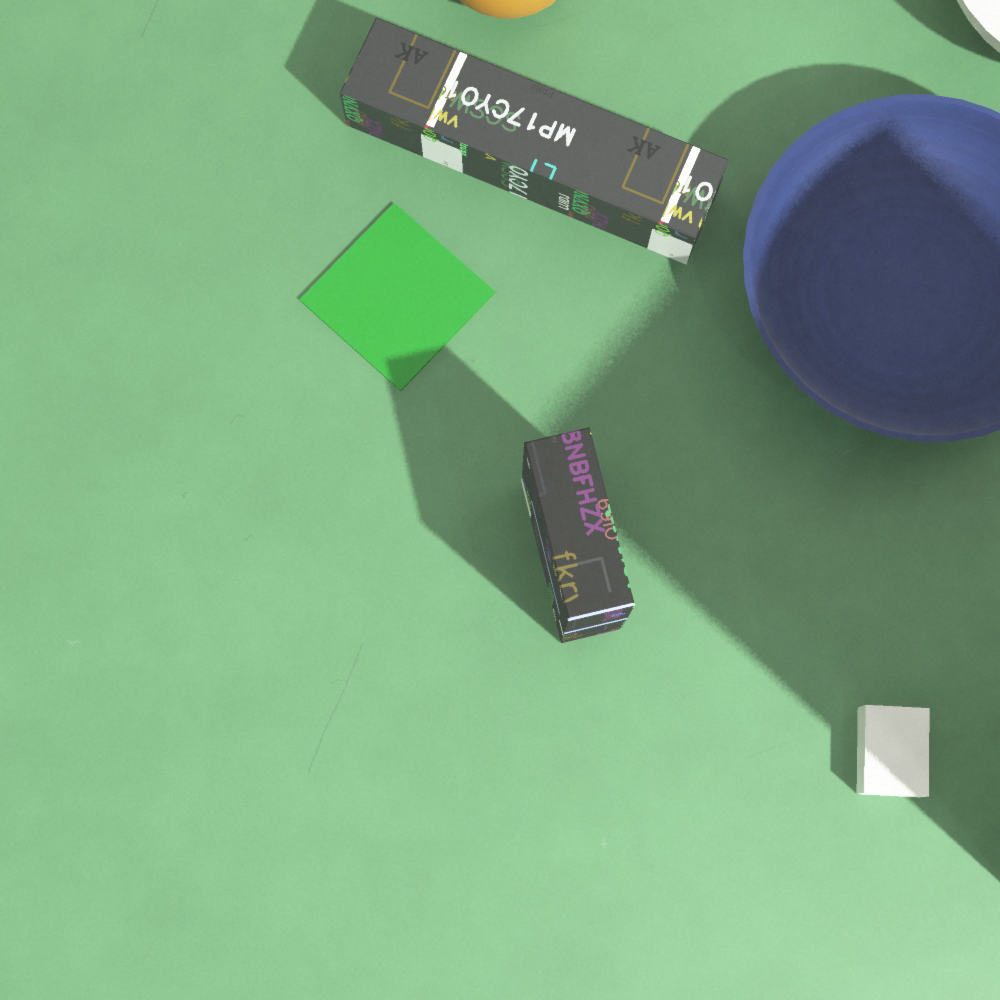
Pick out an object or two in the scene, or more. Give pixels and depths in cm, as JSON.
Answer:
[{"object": "box", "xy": [531, 140], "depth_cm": 81.1}, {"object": "block", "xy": [893, 751], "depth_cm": 77.9}]

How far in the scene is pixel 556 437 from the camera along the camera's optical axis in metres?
0.737

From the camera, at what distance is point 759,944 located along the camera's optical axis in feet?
2.558

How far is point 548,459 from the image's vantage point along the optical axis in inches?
28.94

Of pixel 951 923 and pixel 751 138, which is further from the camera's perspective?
pixel 751 138

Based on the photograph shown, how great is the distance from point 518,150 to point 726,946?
1.225ft

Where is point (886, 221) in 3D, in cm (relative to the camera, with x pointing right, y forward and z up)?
(18.5, 84.0, 13.4)

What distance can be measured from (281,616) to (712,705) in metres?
0.202

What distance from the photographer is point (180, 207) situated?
2.775 feet

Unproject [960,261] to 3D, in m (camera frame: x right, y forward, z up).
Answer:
(0.220, 0.837, 0.114)

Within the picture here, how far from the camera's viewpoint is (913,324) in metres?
0.831

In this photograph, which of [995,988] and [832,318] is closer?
[995,988]

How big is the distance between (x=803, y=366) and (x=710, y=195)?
9.0 cm

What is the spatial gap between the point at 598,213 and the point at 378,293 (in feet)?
0.364

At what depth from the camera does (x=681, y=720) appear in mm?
799

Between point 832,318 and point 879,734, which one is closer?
point 879,734

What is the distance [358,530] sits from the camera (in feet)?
2.675

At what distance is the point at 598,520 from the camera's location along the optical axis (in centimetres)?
73.0
